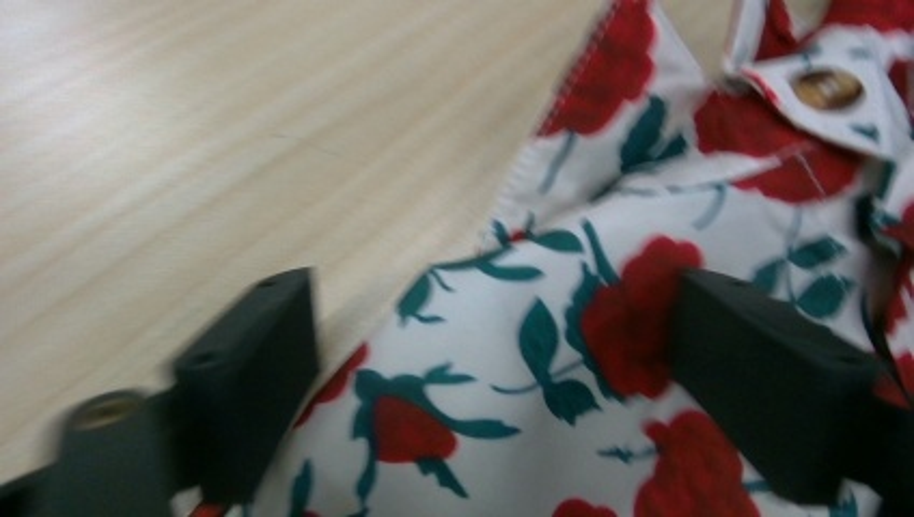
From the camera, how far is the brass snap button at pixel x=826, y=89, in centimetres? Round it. 10 centimeters
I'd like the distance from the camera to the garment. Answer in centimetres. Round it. 8 centimeters
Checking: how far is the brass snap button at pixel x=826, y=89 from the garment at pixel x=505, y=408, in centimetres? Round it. 10 centimeters
